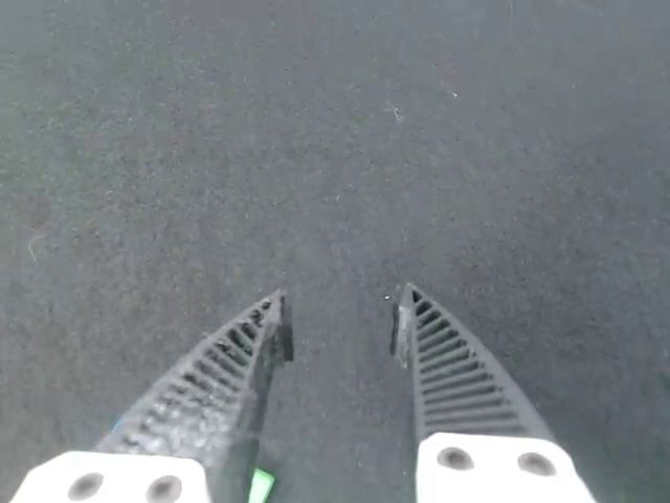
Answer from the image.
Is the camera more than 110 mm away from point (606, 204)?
Yes.
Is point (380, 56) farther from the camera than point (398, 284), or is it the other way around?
Comparing point (380, 56) with point (398, 284), the object at greater depth is point (380, 56).
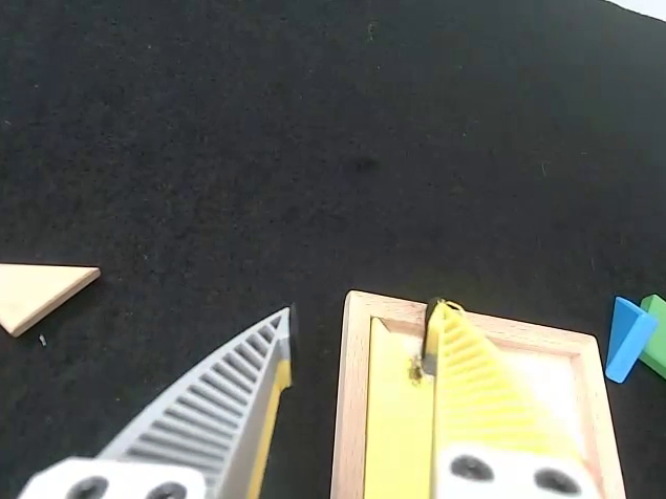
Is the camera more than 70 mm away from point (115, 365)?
Yes.
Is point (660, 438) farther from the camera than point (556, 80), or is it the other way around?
Comparing point (660, 438) with point (556, 80), the object at greater depth is point (556, 80).
